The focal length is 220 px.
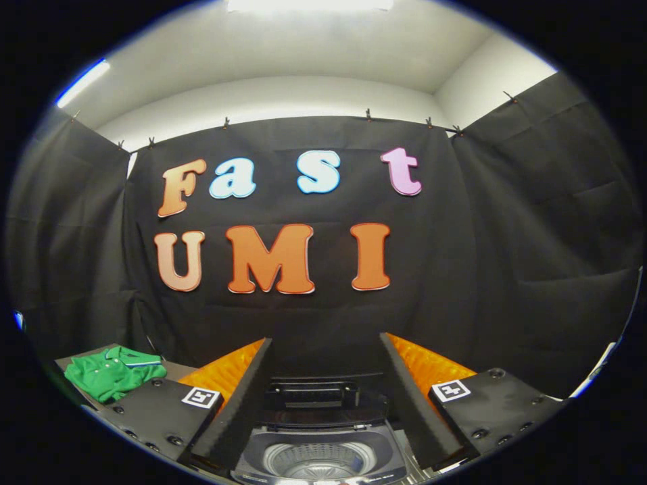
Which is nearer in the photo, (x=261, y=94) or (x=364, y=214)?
(x=364, y=214)

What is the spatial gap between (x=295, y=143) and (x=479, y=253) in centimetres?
135.5

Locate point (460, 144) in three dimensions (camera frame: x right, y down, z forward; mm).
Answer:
(1004, -846, 1249)

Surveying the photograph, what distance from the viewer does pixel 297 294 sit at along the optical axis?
1.01m

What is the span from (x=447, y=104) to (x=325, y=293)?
7.223 feet

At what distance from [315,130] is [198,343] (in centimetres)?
162.0

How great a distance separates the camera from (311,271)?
3.409 feet

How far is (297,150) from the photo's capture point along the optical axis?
3.928ft

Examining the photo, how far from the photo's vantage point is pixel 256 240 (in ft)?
3.49

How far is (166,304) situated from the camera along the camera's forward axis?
3.256ft

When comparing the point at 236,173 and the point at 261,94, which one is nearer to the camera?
the point at 236,173

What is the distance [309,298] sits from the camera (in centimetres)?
101.1

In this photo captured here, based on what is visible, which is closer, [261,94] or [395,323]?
[395,323]

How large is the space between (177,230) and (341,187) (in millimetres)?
966

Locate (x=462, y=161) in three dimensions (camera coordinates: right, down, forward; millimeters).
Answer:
(971, -668, 1233)

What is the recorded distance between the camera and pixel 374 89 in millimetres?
1503

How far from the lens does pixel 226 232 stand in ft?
3.52

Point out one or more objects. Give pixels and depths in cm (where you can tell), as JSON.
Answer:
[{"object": "table", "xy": [177, 369], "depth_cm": 42.5}, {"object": "washing machine", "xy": [318, 452]}]
